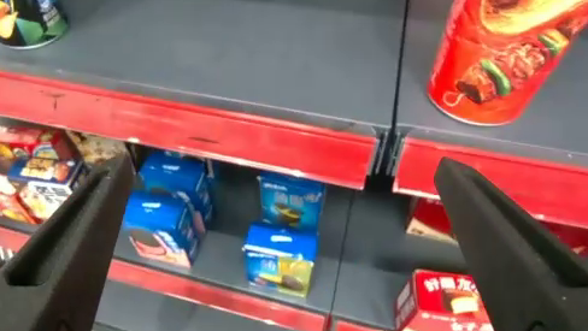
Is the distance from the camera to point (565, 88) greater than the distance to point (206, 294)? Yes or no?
no

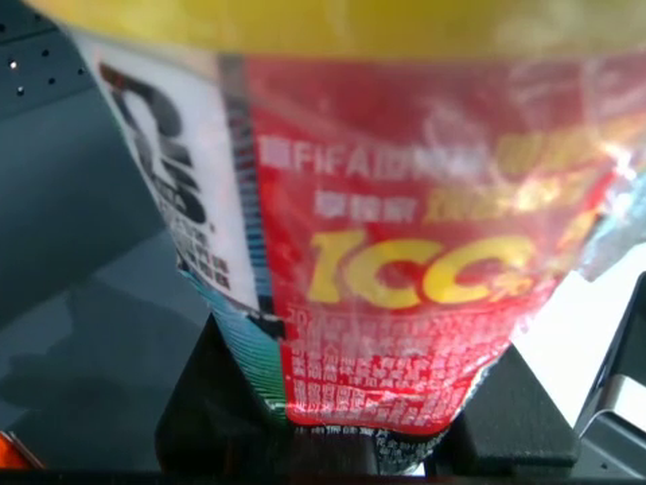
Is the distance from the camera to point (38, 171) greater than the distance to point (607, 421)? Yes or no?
no

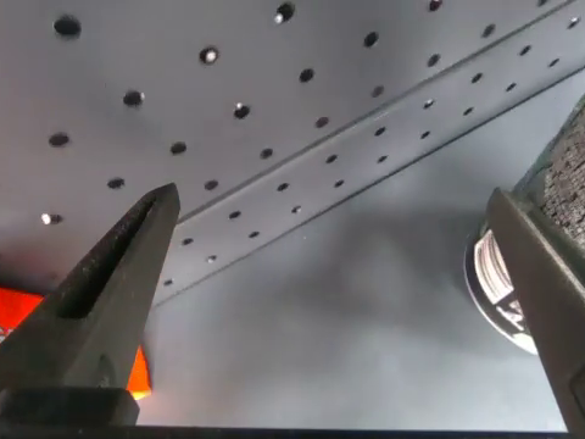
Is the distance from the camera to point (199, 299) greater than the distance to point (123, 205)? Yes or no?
yes

